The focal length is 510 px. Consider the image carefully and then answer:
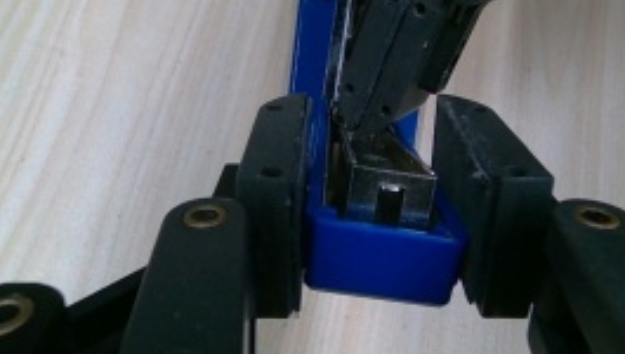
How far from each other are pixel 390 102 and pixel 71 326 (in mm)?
81

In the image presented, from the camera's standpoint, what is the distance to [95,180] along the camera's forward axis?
197mm

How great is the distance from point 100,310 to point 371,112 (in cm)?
7.5

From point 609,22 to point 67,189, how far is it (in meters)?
0.24

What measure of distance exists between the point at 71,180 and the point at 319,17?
0.12 metres

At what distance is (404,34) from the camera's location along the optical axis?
0.380 feet

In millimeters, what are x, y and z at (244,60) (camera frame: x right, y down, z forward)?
(-28, -49, 213)

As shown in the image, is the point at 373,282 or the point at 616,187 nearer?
the point at 373,282

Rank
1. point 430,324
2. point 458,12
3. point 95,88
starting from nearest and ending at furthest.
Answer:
1. point 458,12
2. point 430,324
3. point 95,88

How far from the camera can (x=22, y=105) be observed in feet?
0.67

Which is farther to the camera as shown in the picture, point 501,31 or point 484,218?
point 501,31

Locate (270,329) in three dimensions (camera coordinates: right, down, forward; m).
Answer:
(-0.014, 0.053, 0.183)

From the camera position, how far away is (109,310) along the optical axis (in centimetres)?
6.9

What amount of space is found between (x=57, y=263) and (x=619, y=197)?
0.21 m

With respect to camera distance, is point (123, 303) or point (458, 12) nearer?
point (123, 303)

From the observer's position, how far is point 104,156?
0.20 metres

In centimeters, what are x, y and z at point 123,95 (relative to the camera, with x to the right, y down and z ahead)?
(-7.5, -3.3, 20.7)

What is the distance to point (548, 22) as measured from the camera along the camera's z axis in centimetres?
22.3

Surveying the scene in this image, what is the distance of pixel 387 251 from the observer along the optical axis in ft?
0.25

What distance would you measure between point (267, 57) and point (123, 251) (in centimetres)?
9.4

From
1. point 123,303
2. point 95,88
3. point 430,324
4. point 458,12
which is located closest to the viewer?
point 123,303

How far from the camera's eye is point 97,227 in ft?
0.63

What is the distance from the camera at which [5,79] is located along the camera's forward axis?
20.8 centimetres
